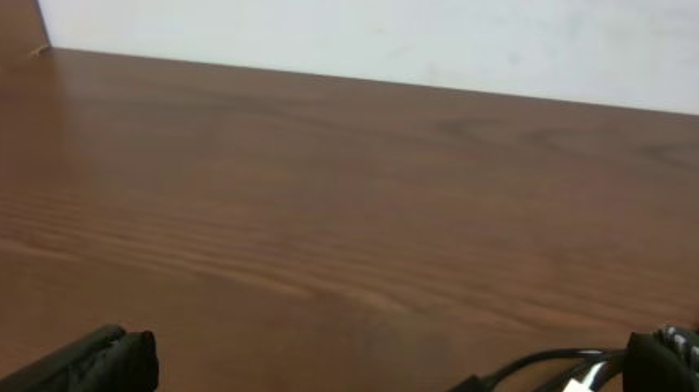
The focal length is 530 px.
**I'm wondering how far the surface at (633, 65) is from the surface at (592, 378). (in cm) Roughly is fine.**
Somewhere around 40 cm.

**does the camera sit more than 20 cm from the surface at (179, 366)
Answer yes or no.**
yes

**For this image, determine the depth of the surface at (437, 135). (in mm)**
Its depth is about 503 mm.

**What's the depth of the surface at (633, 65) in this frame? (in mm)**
Depth: 530 mm.

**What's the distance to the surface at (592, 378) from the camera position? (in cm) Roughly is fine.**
25 cm from the camera.

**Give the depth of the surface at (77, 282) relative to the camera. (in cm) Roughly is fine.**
Close to 35 cm.

